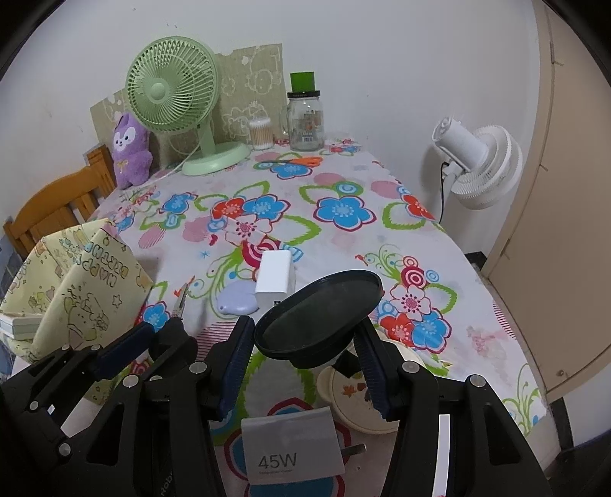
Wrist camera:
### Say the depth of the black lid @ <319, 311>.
11.8 centimeters

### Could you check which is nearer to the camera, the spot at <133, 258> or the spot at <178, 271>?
the spot at <133, 258>

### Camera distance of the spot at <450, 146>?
50.8 centimeters

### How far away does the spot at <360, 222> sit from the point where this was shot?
28.8 centimeters

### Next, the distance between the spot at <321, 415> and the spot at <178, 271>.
21.8 centimeters

